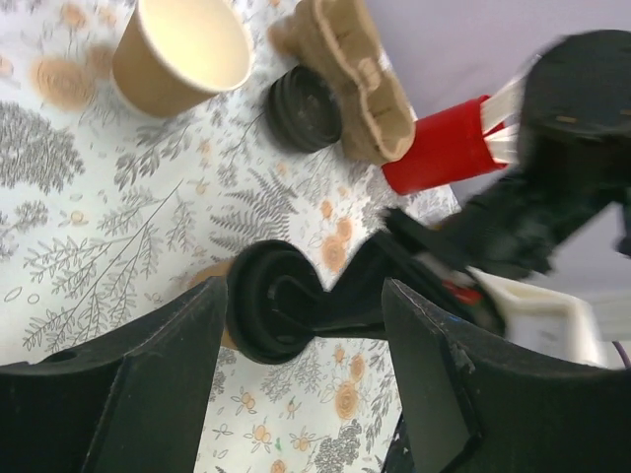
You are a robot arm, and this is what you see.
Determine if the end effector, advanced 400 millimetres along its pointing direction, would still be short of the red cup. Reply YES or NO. NO
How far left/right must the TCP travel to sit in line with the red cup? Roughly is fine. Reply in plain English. That's 189 millimetres to the right.
